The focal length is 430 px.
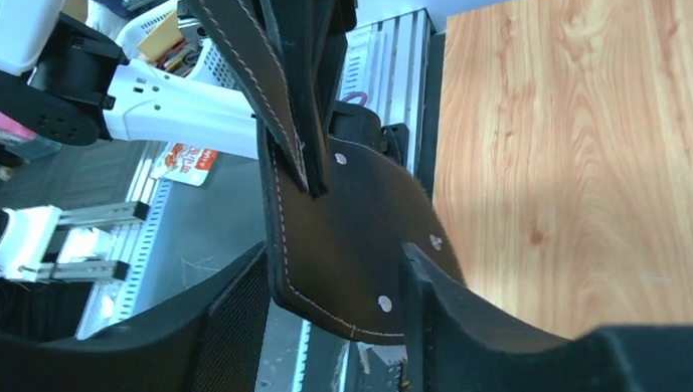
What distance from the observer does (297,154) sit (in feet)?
0.500

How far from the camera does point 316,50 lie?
15.3 centimetres

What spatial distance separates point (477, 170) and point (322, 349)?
273 mm

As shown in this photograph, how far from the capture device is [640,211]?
0.398m

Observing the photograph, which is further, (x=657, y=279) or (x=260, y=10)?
(x=657, y=279)

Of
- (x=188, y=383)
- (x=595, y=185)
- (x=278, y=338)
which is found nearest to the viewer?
(x=188, y=383)

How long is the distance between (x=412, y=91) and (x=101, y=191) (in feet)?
7.936

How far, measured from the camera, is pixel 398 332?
155mm

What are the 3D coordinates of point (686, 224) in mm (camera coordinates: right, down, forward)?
(302, 25, 375)

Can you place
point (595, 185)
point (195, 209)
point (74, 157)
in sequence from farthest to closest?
point (74, 157), point (195, 209), point (595, 185)

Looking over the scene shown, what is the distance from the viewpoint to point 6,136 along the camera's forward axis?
296.4 centimetres

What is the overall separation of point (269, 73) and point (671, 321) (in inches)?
15.37

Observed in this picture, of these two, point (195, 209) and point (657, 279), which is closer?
point (657, 279)

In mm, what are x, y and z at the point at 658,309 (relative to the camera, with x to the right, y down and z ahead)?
(265, 96, 360)

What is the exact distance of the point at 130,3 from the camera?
115.4cm

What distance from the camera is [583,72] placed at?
485 millimetres

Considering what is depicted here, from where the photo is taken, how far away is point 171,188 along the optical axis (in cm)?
77.6

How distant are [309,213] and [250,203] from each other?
52.8cm

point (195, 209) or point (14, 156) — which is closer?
point (195, 209)

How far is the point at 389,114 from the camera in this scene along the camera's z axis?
0.602m

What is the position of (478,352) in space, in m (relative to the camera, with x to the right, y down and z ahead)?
(0.019, 0.022, 0.061)

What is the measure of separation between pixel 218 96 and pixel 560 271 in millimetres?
365

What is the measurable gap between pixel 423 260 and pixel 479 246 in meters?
0.361
